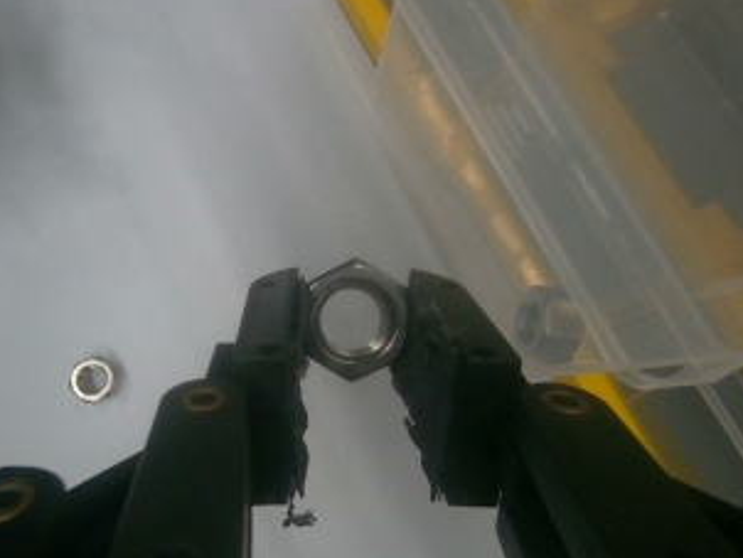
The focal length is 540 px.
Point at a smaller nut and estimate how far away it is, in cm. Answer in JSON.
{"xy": [94, 377], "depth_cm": 27.4}
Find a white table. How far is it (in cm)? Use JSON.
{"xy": [87, 178], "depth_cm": 30.0}
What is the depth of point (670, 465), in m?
0.256
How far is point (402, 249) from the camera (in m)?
0.305
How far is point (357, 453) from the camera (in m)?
0.277
